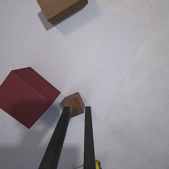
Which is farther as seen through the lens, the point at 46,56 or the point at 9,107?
the point at 46,56

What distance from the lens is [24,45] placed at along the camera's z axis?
182 millimetres

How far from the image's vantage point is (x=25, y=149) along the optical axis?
24.1cm

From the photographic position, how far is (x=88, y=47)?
17.9 cm

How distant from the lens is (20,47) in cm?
18.4

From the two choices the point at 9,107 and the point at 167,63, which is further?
the point at 167,63

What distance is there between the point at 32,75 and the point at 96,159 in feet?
0.729

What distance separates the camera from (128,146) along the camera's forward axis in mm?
228

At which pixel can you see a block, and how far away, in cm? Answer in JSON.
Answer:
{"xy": [74, 104], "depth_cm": 17.5}

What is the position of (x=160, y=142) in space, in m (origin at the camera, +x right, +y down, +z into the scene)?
(0.160, 0.121, 0.222)

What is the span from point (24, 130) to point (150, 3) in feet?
1.050

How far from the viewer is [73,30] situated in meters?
0.173

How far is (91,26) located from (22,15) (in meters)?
0.110

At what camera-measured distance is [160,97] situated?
197mm

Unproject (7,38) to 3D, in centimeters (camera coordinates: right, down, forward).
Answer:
(-12.7, -7.6, 18.1)

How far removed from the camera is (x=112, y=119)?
213mm
